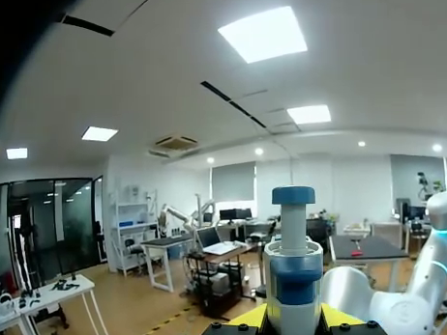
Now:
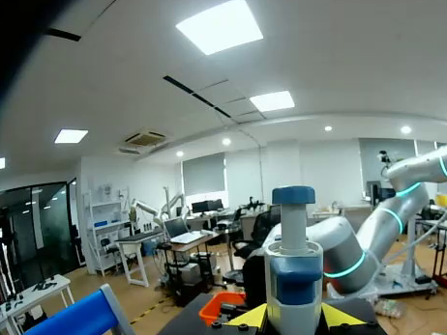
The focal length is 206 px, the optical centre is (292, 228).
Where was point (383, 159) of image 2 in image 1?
[421, 181]
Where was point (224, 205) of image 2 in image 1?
[253, 214]
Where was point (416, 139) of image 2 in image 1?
[445, 157]
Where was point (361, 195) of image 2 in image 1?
[390, 212]
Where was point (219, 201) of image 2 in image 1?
[248, 210]
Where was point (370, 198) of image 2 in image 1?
[399, 216]
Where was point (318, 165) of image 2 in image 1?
[350, 180]
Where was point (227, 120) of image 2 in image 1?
[262, 130]
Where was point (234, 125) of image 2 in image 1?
[268, 135]
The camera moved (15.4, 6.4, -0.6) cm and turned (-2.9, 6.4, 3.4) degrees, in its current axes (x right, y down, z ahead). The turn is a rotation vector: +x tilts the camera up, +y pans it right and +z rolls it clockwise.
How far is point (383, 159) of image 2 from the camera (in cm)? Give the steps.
Match in image 1: (421, 181)
Lens distortion: too large to triangulate
Depth by eye ≈ 200.1 cm
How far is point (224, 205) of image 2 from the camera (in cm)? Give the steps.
Match in image 1: (253, 214)
Lens distortion: small
With the camera's turn undone = (253, 214) rotated by (2.9, -6.4, -3.4) degrees = (227, 206)
Parallax in x = 227 - 224 = 3 px, too small to triangulate
Depth by eye ≈ 561.5 cm
